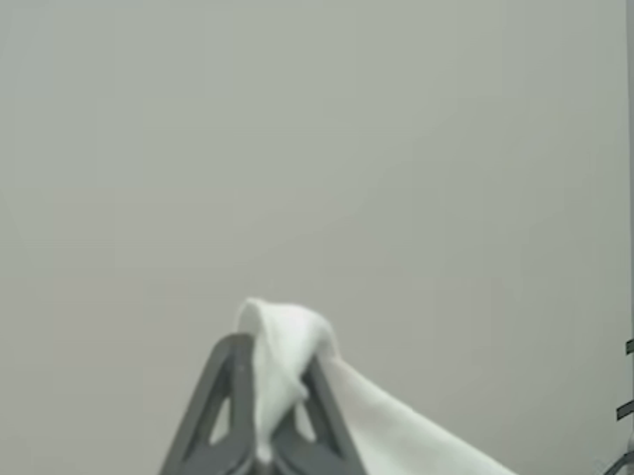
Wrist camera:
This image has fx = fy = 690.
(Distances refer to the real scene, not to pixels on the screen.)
[request] So how far is point (392,132) from point (342,66)?
[reply] ~0.082 m
[request] What's the camera's distance to point (351,192)?
[reply] ~0.680 m
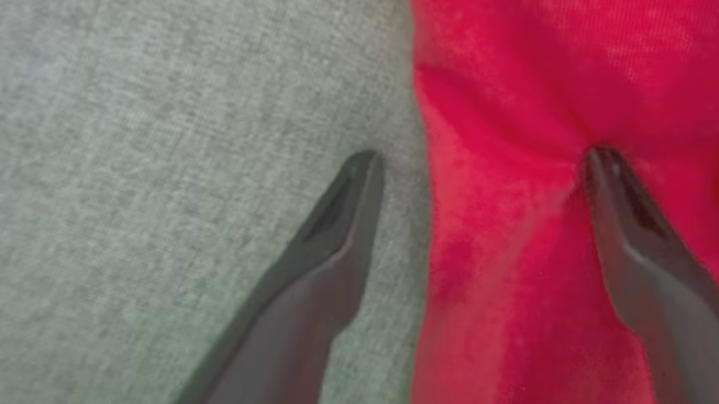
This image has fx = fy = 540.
[request] So how far is point (86,367) from point (117,339)?
[reply] ~0.007 m
[request] What's the camera's distance to point (86,367)?
[reply] ~0.107 m
